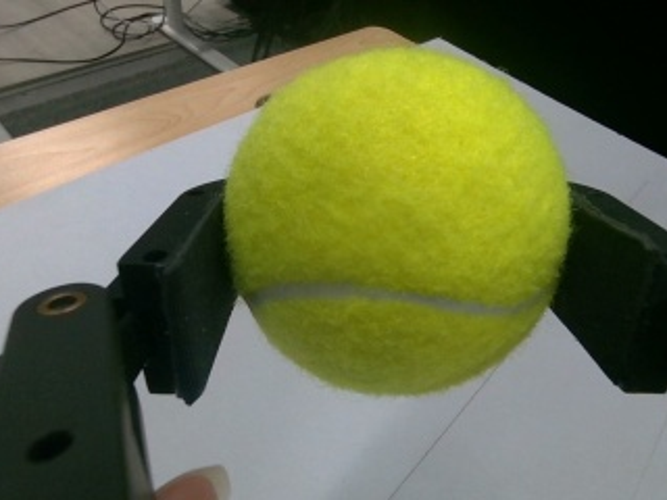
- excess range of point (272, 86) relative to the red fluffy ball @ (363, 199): No red fluffy ball visible.
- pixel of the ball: (399, 209)
